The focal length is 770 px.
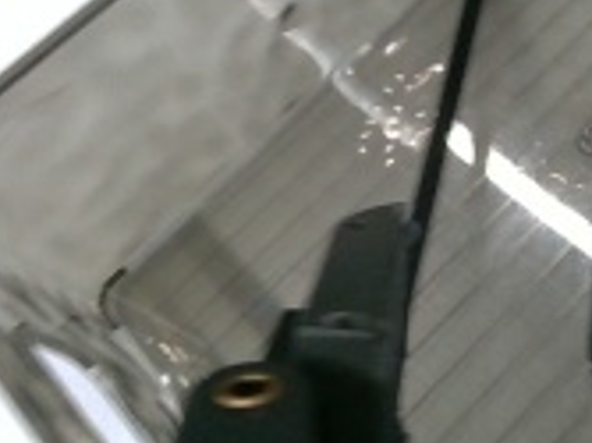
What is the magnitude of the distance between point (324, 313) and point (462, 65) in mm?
161

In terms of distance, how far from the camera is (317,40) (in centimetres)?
22.1

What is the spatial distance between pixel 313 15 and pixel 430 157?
0.051 meters

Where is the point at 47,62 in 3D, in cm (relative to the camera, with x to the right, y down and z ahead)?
(-5.2, -3.4, 17.4)

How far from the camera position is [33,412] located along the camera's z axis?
0.455 feet

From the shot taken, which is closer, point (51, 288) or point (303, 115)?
point (51, 288)

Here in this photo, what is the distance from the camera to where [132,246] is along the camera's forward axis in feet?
0.751

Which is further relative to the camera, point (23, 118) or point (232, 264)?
point (232, 264)

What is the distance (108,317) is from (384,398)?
169 millimetres

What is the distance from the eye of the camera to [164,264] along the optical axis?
0.759 feet

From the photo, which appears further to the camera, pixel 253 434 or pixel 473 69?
pixel 473 69

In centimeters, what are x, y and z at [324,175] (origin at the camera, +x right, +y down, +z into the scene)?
(0.9, -1.3, 22.4)

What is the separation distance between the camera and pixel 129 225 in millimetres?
223

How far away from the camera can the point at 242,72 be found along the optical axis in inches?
8.35

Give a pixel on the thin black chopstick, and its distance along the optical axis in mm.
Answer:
[455, 86], 220 mm

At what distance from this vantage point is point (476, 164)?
0.208 m

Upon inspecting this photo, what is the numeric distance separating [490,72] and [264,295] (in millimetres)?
91

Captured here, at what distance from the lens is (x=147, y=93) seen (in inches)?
7.78
